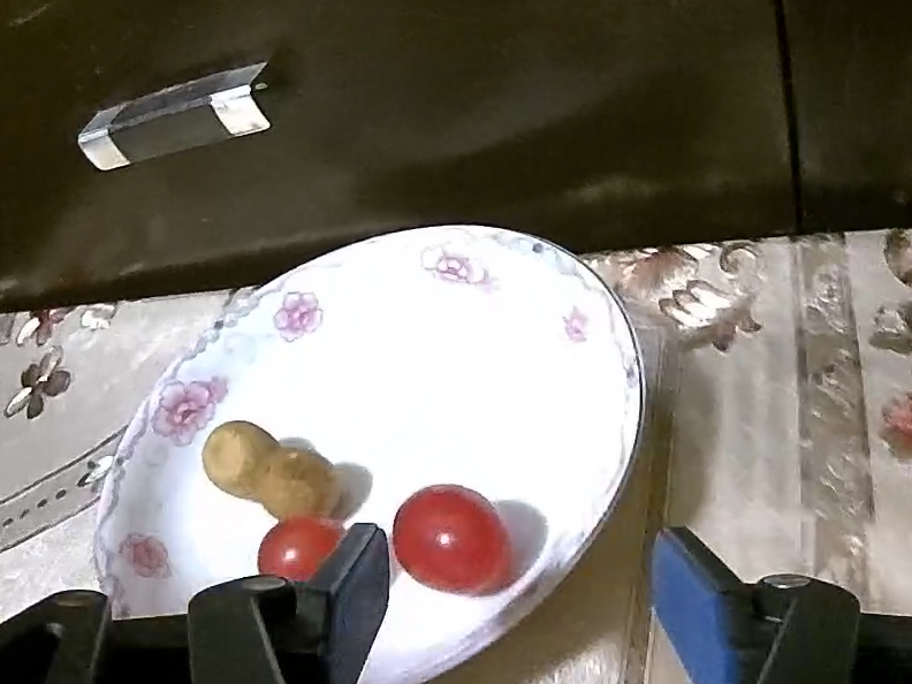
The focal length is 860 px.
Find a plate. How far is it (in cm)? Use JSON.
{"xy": [418, 355], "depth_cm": 29.3}
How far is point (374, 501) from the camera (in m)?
0.259
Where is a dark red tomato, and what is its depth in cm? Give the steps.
Location: (450, 542)
Edges: (453, 485), (453, 592)
Span in pixels = 592 - 485 = 107 px
Actual span ≈ 2.7 cm
Distance = focal length · actual span / span in pixels = 860 · 2.7 / 107 = 21.7 cm
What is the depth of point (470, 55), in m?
0.277
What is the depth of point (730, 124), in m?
0.278
